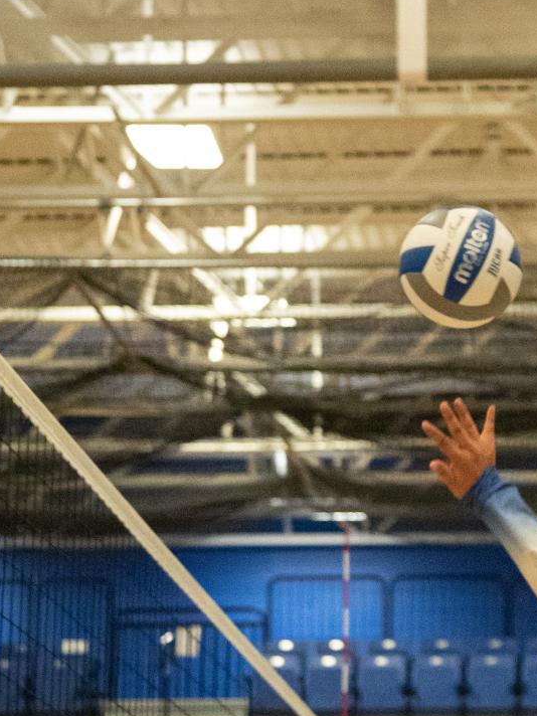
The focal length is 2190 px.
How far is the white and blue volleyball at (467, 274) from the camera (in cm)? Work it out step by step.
Edges: (398, 267), (521, 267)
Actual size ≈ 28.8 cm
Size in the image = 521 − 398 = 123 px
Depth = focal length × actual size ÷ size in the image = 2190 × 28.8 ÷ 123 = 512.8 cm
